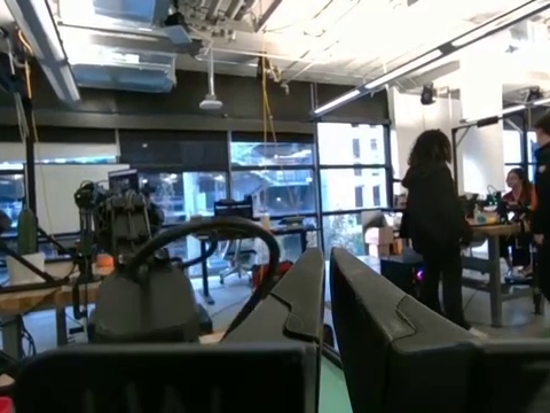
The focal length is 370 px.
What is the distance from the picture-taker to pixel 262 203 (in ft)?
16.88

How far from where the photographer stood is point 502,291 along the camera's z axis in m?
3.37

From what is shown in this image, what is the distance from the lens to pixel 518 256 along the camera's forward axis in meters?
3.41

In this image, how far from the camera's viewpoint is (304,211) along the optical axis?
527.1cm

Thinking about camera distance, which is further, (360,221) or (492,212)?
(360,221)

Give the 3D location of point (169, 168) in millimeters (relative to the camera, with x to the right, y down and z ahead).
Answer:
(-1338, -487, 4876)

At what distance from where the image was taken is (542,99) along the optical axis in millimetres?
4912

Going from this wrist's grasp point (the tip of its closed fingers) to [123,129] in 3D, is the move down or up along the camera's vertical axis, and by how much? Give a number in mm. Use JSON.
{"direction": "up", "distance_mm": 971}

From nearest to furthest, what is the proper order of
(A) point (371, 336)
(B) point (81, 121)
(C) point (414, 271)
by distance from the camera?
(A) point (371, 336)
(C) point (414, 271)
(B) point (81, 121)

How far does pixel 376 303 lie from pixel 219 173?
5037mm

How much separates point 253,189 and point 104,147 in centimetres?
189.8

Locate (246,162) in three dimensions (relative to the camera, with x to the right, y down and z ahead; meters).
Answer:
(-0.371, -0.592, 5.113)

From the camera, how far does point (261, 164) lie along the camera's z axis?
16.922 feet

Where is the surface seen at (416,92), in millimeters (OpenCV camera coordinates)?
(2066, -1664, 5382)

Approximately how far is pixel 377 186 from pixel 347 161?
1.948ft

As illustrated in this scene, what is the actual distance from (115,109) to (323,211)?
2.97 metres

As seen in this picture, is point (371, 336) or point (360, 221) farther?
point (360, 221)

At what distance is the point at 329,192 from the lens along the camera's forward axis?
5.32 meters

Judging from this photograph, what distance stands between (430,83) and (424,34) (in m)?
1.29

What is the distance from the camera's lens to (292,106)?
529.1 centimetres

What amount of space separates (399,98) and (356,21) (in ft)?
5.90

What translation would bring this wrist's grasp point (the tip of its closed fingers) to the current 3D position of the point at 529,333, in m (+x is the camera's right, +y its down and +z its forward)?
(2.031, 1.000, 2.781)

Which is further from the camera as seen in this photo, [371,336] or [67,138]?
[67,138]

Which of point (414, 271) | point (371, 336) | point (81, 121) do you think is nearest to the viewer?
point (371, 336)

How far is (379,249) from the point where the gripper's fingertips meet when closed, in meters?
4.95

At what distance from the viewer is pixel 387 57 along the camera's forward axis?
4.65 meters

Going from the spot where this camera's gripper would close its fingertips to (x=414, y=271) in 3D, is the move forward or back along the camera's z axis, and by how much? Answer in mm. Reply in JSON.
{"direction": "forward", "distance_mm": 3345}
